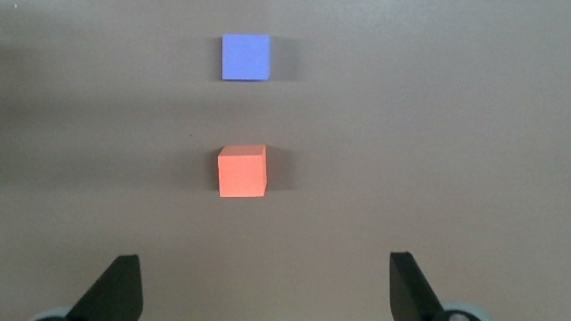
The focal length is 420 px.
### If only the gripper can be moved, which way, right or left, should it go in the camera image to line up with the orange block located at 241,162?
left

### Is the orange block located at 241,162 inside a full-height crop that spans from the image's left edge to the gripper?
yes

